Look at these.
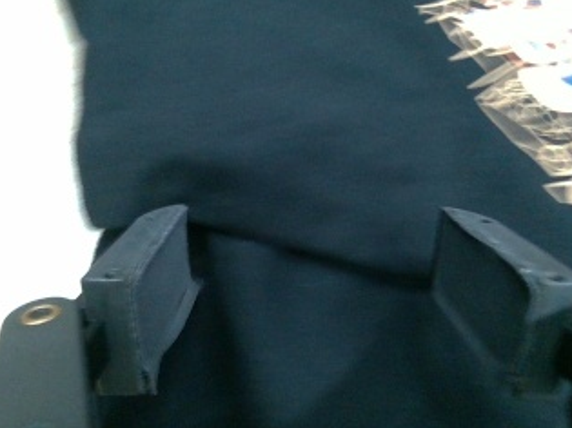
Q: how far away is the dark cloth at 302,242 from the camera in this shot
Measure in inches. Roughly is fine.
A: 4
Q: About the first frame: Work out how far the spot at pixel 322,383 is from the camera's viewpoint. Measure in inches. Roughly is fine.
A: 3
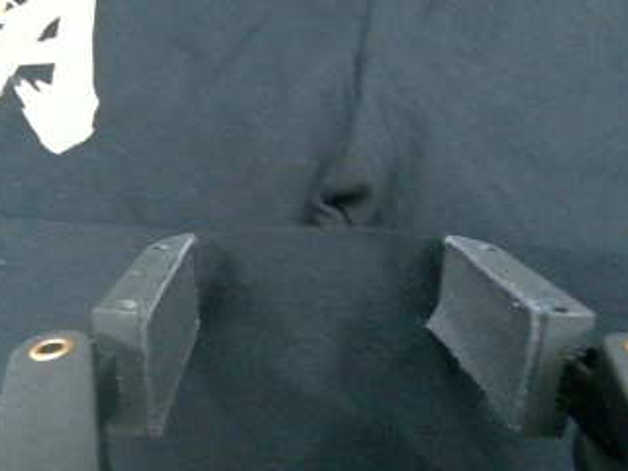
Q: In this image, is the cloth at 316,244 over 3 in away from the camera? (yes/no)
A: Yes
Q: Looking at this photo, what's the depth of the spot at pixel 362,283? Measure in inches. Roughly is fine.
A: 4
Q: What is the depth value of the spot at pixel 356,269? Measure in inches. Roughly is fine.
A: 4
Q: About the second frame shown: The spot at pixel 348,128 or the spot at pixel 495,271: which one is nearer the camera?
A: spot at pixel 495,271
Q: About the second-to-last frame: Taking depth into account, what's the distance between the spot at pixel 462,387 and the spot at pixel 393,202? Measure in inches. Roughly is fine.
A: 2
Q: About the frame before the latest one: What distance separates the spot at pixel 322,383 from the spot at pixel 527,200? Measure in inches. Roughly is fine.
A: 4
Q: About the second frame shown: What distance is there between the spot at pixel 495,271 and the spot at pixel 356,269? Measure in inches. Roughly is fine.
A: 1
